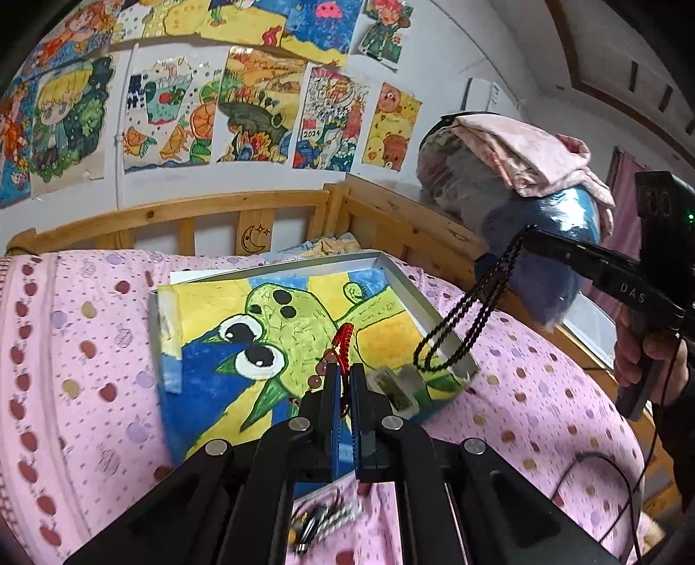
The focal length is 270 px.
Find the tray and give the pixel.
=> (421, 306)
